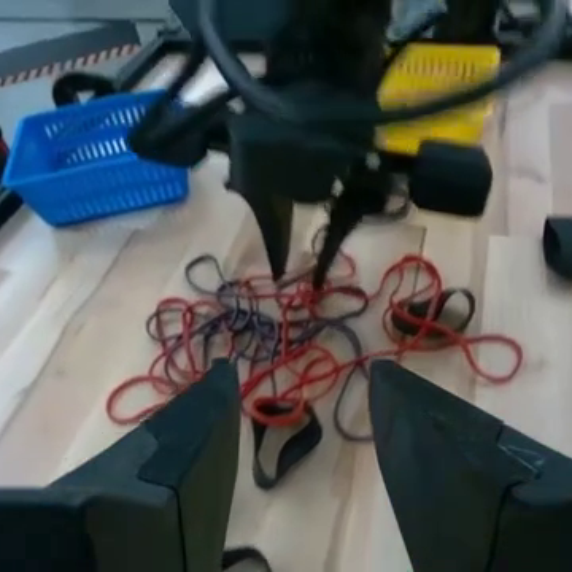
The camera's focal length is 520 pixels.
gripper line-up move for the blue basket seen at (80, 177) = 152 millimetres to the left / 1 millimetre up
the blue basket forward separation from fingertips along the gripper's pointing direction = 314 millimetres
